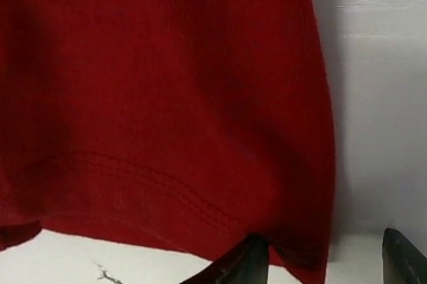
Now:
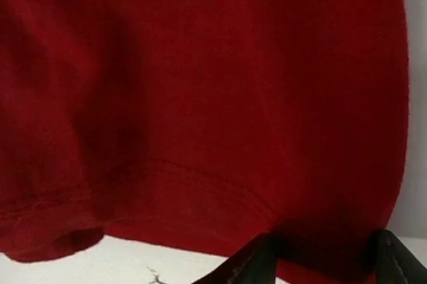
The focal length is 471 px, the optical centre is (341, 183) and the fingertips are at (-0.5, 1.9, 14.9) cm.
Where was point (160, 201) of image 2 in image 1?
[94, 195]
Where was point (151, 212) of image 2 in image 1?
[85, 207]
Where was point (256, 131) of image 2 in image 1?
[177, 120]
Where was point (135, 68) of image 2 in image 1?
[45, 55]
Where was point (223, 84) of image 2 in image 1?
[138, 71]
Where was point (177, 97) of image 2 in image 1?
[93, 85]
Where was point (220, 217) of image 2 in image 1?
[154, 210]
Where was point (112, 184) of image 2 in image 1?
[36, 177]
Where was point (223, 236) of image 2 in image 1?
[161, 229]
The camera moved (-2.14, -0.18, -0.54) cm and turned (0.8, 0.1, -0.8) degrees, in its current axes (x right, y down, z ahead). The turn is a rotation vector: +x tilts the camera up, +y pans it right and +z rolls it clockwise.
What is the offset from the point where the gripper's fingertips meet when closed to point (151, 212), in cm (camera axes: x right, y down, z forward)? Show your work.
Same point in image 1: (85, 207)
Lens distortion: small
With the camera's turn undone = (85, 207) rotated by (-0.8, -0.1, 0.8) degrees = (83, 210)
Disparity in x = 83 - 151 = -68 px
Pixels from centre = 83 - 341 = -258 px
Depth = (focal length * move right - pixels from centre * move ahead) / disparity = (471 * (-2.14) - (-258) * (-0.54)) / (-68) = (-1007.94 - 139.32) / (-68) = -1147.26 / (-68) = 16.9 cm
Right of the camera = (x - centre x) * depth / focal length = (151 - 341) * 16.9 / 471 = -6.8 cm
Down from the camera = (y - centre y) * depth / focal length = (212 - 183) * 16.9 / 471 = 1.0 cm
Offset = (right, down, depth) - fingertips = (-6.8, 1.0, 16.9) - (-0.5, 1.9, 14.9) = (-6.3, -0.9, 2.0) cm
Between the fingers? no
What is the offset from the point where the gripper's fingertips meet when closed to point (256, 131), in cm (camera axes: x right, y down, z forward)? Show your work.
Same point in image 1: (177, 120)
Lens distortion: small
With the camera's turn undone = (177, 120) rotated by (-0.8, -0.1, 0.8) degrees = (177, 124)
Disparity in x = 177 - 256 = -79 px
Pixels from centre = 177 - 341 = -164 px
Depth = (focal length * move right - pixels from centre * move ahead) / disparity = (471 * (-2.14) - (-164) * (-0.54)) / (-79) = (-1007.94 - 88.56) / (-79) = -1096.5 / (-79) = 13.9 cm
Right of the camera = (x - centre x) * depth / focal length = (256 - 341) * 13.9 / 471 = -2.5 cm
Down from the camera = (y - centre y) * depth / focal length = (131 - 183) * 13.9 / 471 = -1.5 cm
Offset = (right, down, depth) - fingertips = (-2.5, -1.5, 13.9) - (-0.5, 1.9, 14.9) = (-2.0, -3.4, -1.0) cm
Between the fingers? no
